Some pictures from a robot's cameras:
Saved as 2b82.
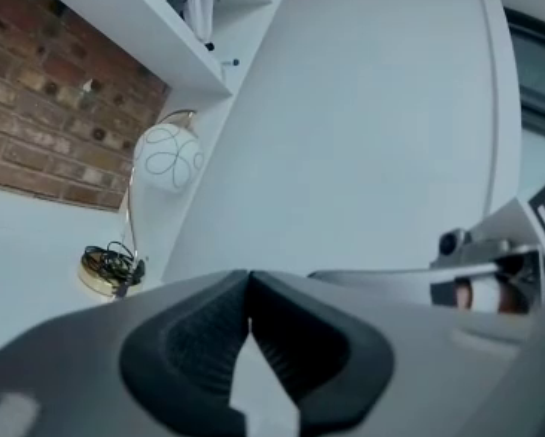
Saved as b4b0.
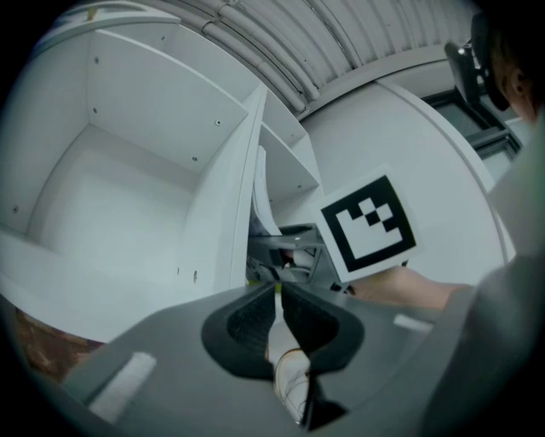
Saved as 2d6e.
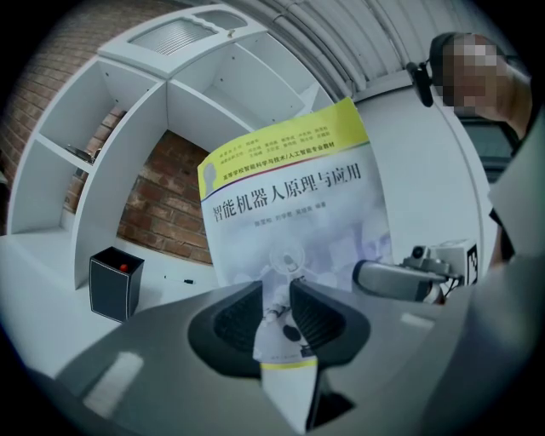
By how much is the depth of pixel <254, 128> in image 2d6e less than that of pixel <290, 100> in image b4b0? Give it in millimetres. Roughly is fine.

263mm

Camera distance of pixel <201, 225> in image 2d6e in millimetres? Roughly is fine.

About 505mm

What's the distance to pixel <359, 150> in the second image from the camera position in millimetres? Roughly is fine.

About 660mm

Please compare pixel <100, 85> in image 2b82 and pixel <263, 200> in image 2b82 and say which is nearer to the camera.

Pixel <100, 85> in image 2b82

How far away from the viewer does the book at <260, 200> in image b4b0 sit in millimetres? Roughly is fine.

About 173mm

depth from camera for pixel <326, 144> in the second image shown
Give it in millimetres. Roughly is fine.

About 859mm

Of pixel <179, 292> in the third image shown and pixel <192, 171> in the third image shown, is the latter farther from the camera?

Yes

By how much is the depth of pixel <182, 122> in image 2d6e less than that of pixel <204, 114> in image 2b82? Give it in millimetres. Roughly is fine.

212mm

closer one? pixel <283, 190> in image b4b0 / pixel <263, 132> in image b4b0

Pixel <263, 132> in image b4b0

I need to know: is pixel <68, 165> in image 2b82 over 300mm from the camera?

Yes

